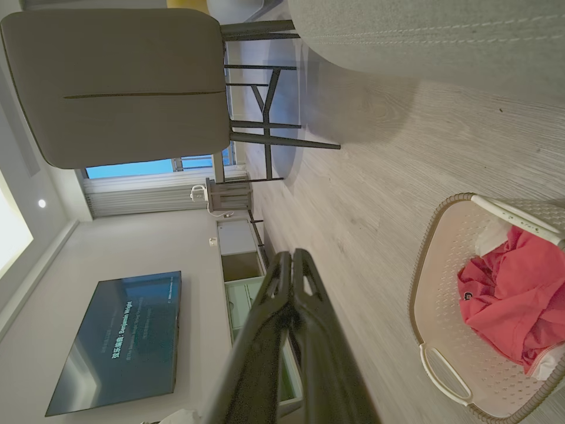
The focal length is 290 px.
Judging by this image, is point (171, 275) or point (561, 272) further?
point (171, 275)

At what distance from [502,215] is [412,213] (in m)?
0.405

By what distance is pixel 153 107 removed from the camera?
2.760ft

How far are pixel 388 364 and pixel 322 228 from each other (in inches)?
25.20

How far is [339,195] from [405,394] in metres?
0.687

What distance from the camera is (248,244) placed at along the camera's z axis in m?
2.604

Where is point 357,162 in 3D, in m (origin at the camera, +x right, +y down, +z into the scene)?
(0.256, -0.170, 0.982)

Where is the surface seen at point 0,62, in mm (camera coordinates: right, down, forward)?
(-2635, -1393, 2634)

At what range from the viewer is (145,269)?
2.834 meters

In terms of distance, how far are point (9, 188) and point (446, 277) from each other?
143.32 inches

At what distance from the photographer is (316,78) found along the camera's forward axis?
4.116 ft

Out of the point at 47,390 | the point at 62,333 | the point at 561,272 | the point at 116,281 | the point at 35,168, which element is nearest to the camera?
the point at 561,272

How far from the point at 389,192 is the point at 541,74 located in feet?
2.188

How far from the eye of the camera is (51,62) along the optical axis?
2.305 ft

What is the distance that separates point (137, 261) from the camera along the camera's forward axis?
293.2cm

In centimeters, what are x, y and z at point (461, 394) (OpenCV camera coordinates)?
(27.3, 27.9, 42.9)

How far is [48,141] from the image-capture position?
0.771m

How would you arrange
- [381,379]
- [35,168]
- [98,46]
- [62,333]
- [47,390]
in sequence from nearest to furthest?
[98,46] → [381,379] → [47,390] → [62,333] → [35,168]

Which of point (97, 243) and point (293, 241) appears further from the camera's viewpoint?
point (97, 243)

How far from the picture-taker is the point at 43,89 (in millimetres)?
715

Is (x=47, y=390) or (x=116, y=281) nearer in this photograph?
(x=47, y=390)

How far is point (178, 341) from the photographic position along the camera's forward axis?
2.139m

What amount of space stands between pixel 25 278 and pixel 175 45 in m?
3.169
